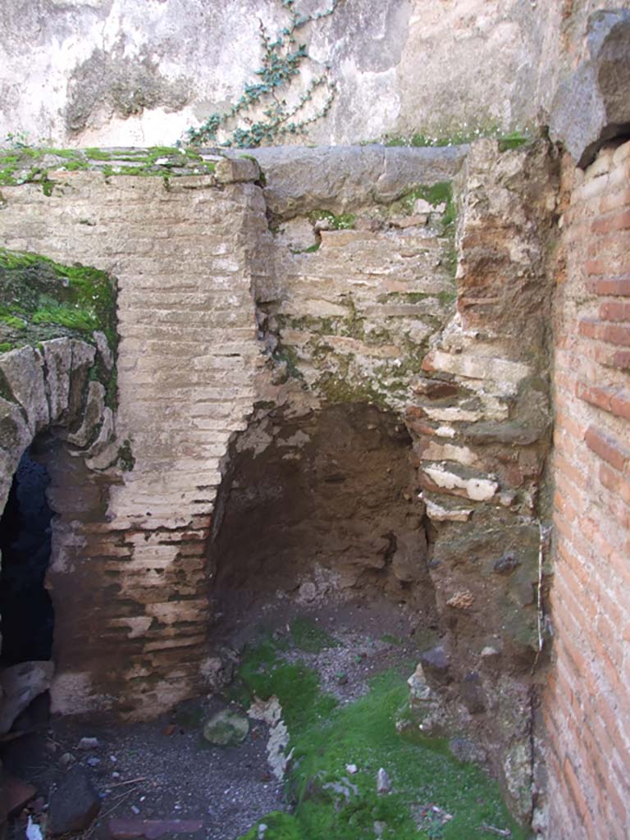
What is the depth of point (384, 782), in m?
2.732
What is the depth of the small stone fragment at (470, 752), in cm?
284.8
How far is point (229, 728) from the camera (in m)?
3.354
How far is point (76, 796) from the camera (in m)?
2.889
